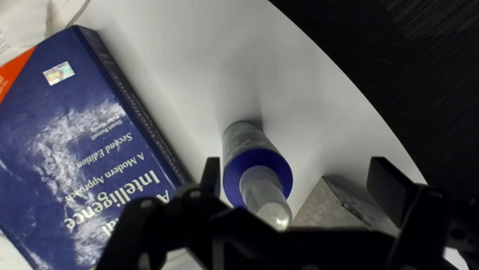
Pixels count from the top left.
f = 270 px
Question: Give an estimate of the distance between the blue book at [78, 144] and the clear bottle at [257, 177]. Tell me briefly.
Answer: About 20.2cm apart.

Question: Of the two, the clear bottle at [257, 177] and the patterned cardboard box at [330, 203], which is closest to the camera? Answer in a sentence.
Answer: Pretty sure it's the clear bottle.

